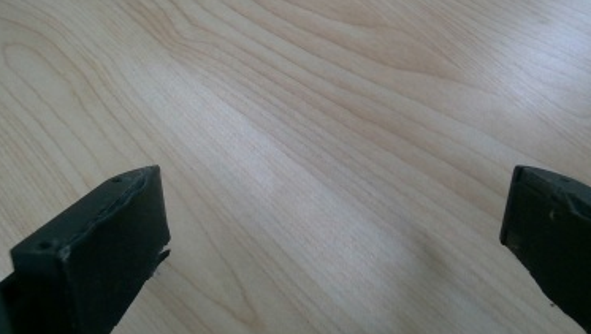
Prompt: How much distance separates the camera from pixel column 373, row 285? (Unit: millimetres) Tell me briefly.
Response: Pixel column 373, row 285 has a depth from the camera of 111 mm.

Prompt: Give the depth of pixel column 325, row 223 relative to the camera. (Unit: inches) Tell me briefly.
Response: Along the camera's viewing axis, pixel column 325, row 223 is 4.7 in out.

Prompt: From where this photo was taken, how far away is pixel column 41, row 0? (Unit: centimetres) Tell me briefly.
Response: The distance from the camera to pixel column 41, row 0 is 15.7 cm.

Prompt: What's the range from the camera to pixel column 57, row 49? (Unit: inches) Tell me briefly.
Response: Relative to the camera, pixel column 57, row 49 sits at a depth of 5.7 in.

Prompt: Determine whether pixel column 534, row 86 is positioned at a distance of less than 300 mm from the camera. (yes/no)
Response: yes

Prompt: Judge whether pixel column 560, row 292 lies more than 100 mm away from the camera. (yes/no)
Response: no

